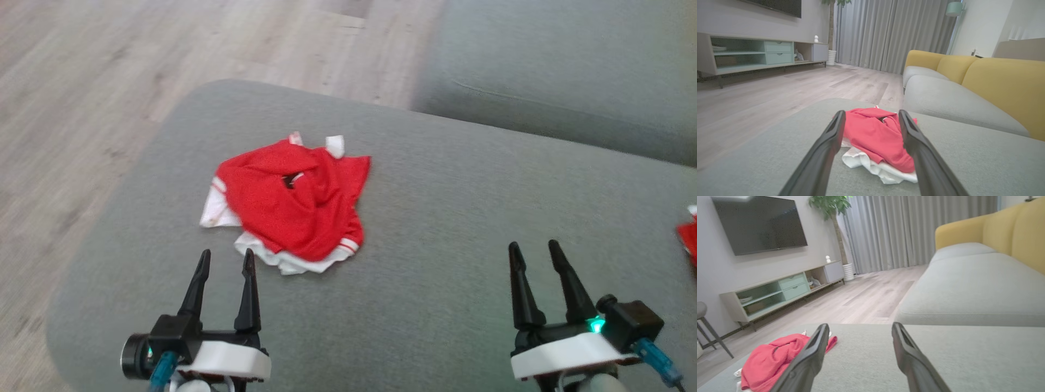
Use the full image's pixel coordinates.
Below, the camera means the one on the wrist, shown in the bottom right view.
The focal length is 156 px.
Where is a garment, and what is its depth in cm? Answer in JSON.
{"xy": [773, 366], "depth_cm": 31.5}
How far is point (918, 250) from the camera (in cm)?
323.7
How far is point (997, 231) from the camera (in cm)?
137.5
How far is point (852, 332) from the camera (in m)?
0.441
